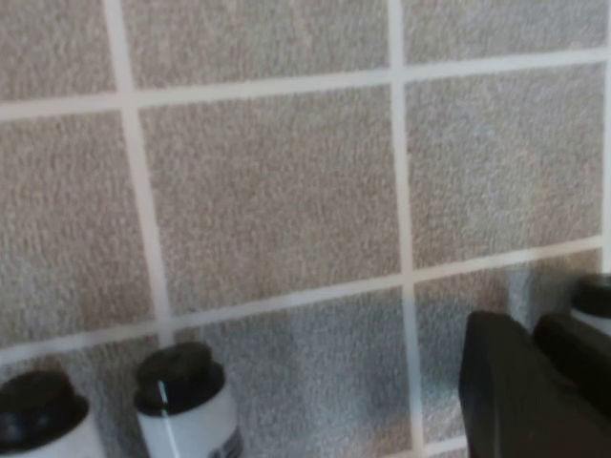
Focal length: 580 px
depth to pixel 121,347: 0.102 m
pixel 171,106 depth: 0.097 m
pixel 332,237 z-depth: 0.108 m
estimated 3D distance, pixel 38,36 to pixel 121,347: 0.053 m
line length pixel 171,106 to pixel 217,380: 0.046 m
sensor-to-pixel 217,380 distance: 0.095 m
